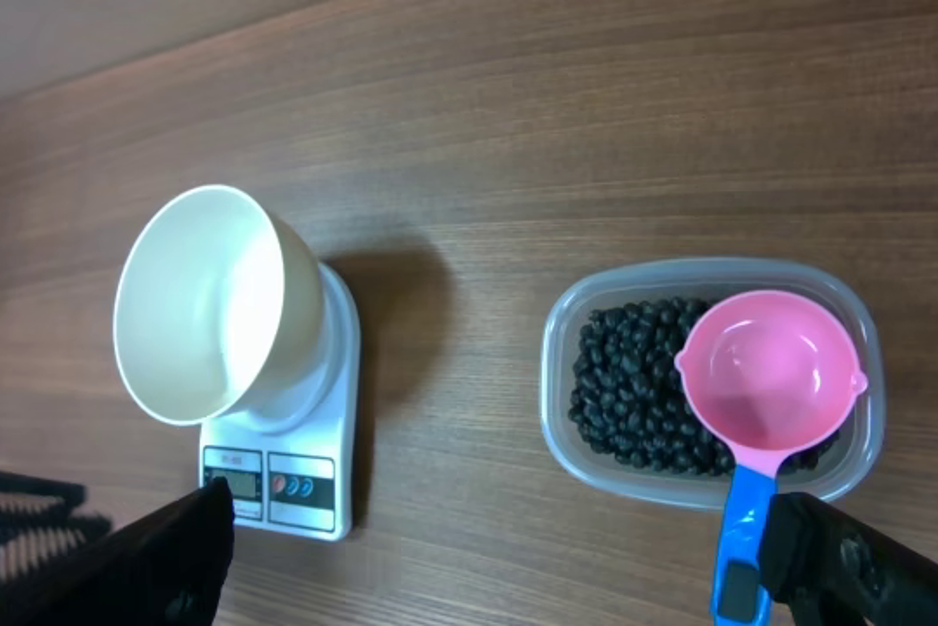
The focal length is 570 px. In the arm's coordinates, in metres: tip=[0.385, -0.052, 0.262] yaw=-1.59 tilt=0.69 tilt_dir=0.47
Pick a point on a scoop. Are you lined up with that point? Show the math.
Scoop: pixel (765, 362)
Going straight down, the gripper lands at: (658, 446)
Offset right in the image ≈ 0.054 m
Offset up in the image ≈ 0.042 m
Image right, in the arm's axes = (cos(yaw), sin(yaw)) = (cos(-1.59), sin(-1.59)) = (-0.019, -1.000)
Image up, in the arm's axes = (-sin(yaw), cos(yaw)) = (1.000, -0.019)
Move = offset right * image right + offset up * image up = 0.054 * (-0.019, -1.000) + 0.042 * (1.000, -0.019) = (0.041, -0.055) m
Goal = tip + move = (0.385, -0.052) + (0.041, -0.055) = (0.426, -0.107) m
Distance to move = sqrt(0.041^2 + (-0.055)^2) = 0.069 m
Lined up (within 0.02 m)? 0.069 >= 0.02, so no
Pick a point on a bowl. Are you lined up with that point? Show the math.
Bowl: pixel (711, 279)
Going straight down, the gripper lands at: (658, 446)
Offset right in the image ≈ 0.031 m
Offset up in the image ≈ 0.085 m
Image right, in the arm's axes = (cos(yaw), sin(yaw)) = (cos(-1.59), sin(-1.59)) = (-0.019, -1.000)
Image up, in the arm's axes = (-sin(yaw), cos(yaw)) = (1.000, -0.019)
Move = offset right * image right + offset up * image up = 0.031 * (-0.019, -1.000) + 0.085 * (1.000, -0.019) = (0.084, -0.033) m
Goal = tip + move = (0.385, -0.052) + (0.084, -0.033) = (0.469, -0.085) m
Distance to move = sqrt(0.084^2 + (-0.033)^2) = 0.090 m
Lined up (within 0.02 m)? 0.090 >= 0.02, so no
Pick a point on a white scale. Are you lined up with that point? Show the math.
White scale: pixel (278, 446)
Going straight down, the gripper lands at: (658, 446)
Offset right in the image ≈ -0.293 m
Offset up in the image ≈ -0.011 m
Image right, in the arm's axes = (cos(yaw), sin(yaw)) = (cos(-1.59), sin(-1.59)) = (-0.019, -1.000)
Image up, in the arm's axes = (-sin(yaw), cos(yaw)) = (1.000, -0.019)
Move = offset right * image right + offset up * image up = -0.293 * (-0.019, -1.000) + (-0.011) * (1.000, -0.019) = (-0.005, 0.293) m
Goal = tip + move = (0.385, -0.052) + (-0.005, 0.293) = (0.380, 0.241) m
Distance to move = sqrt((-0.005)^2 + 0.293^2) = 0.293 m
Lined up (within 0.02 m)? 0.293 >= 0.02, so no
